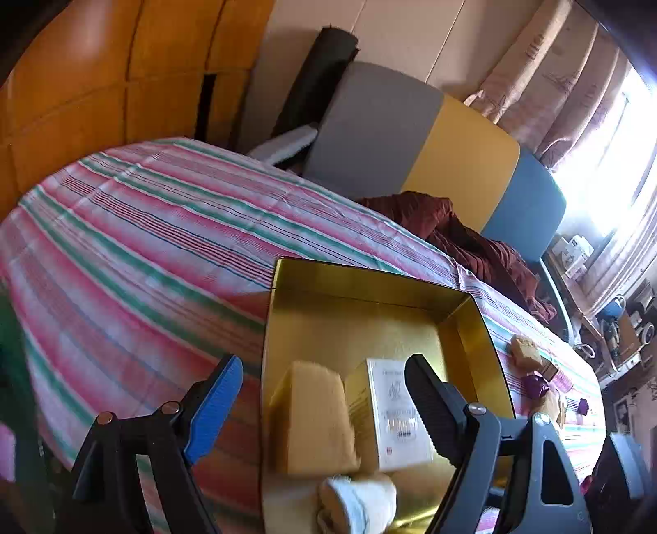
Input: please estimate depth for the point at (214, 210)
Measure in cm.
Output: The point at (214, 210) sits about 34.7 centimetres away.
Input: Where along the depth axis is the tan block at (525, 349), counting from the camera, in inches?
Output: About 12.9 inches.
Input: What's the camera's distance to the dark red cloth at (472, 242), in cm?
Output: Maybe 55.9 centimetres.
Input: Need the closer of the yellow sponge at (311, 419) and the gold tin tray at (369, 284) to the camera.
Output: Going with the yellow sponge.
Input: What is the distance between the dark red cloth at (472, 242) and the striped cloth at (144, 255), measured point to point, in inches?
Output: 26.8 inches
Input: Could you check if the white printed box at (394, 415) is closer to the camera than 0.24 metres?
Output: yes
